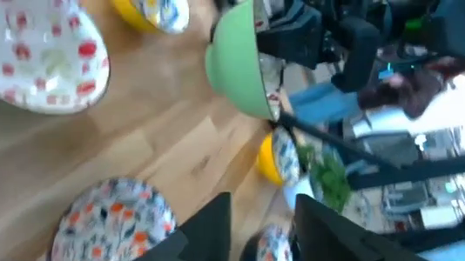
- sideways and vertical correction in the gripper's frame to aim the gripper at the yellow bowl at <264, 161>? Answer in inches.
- 1.2 in right; 5.2 in down.
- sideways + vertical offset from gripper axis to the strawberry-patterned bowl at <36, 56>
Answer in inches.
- 7.7 in left; 2.2 in up.
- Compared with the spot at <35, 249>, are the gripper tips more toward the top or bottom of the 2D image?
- Top.
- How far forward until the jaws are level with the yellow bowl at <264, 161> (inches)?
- Approx. 16.1 in.
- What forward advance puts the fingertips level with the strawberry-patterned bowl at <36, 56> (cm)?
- Approx. 17.1 cm.
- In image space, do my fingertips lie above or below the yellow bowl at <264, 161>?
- Below.
